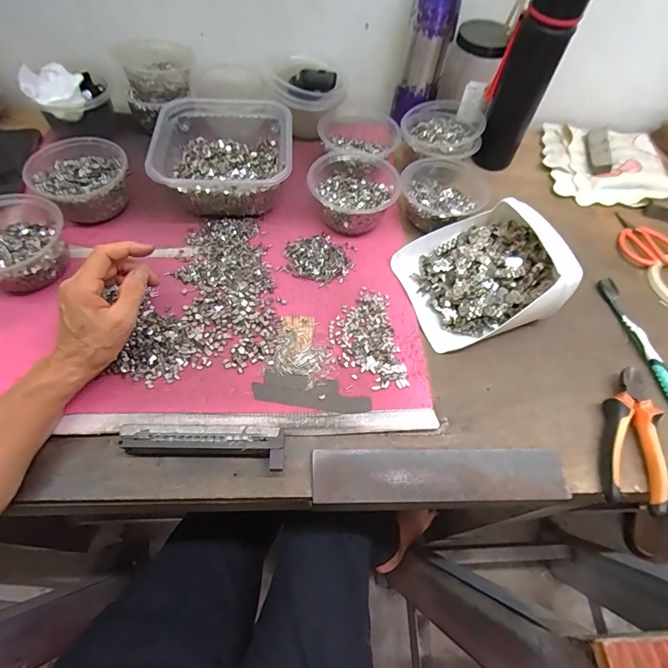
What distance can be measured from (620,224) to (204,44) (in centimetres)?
70.5

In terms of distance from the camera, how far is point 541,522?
1.047 m

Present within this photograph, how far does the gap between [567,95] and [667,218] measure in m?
0.264

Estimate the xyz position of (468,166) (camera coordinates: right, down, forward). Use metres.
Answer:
(0.210, -0.262, 0.631)

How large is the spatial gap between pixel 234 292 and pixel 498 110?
464 mm

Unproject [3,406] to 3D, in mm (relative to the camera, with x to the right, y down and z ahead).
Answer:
(-286, 63, 349)

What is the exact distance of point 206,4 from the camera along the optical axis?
0.552 metres

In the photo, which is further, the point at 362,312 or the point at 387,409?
the point at 362,312

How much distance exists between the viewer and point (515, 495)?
388 millimetres

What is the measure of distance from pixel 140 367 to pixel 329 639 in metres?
0.344

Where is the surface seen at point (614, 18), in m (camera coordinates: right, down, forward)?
(0.414, -0.466, 0.595)

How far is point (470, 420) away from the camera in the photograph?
1.405 feet

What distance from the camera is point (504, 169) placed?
650 mm

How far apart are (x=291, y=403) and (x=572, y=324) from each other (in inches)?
14.21

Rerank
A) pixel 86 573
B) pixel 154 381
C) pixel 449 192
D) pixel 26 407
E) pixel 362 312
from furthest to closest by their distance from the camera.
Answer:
pixel 86 573
pixel 449 192
pixel 362 312
pixel 154 381
pixel 26 407

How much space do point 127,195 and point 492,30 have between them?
0.556 meters

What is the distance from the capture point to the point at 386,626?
0.909 m

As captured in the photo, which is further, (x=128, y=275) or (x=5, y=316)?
(x=5, y=316)

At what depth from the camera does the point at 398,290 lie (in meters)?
0.501

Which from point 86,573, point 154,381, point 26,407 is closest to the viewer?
point 26,407

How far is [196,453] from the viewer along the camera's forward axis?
394mm

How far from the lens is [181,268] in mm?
490

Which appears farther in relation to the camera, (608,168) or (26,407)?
(608,168)
